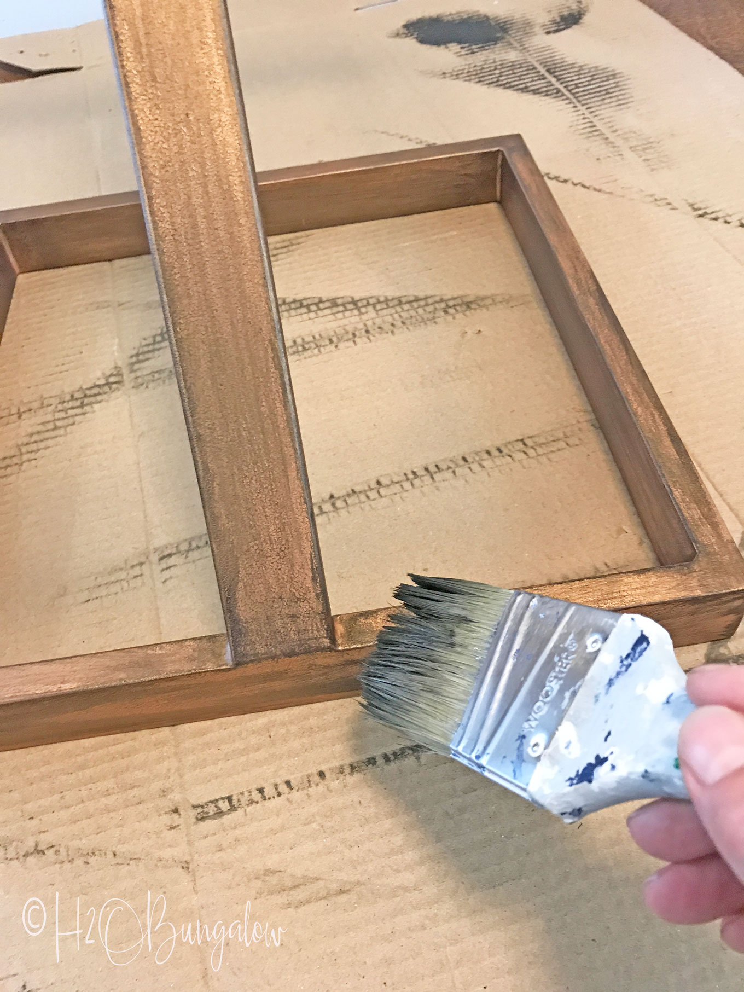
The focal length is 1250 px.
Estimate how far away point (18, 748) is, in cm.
40.7
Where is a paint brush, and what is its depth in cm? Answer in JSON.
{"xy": [534, 691], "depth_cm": 32.5}
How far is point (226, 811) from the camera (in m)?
0.39
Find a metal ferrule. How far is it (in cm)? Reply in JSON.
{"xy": [528, 685], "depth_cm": 32.6}
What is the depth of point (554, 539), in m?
0.45
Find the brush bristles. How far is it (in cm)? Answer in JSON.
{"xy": [431, 657], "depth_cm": 34.4}
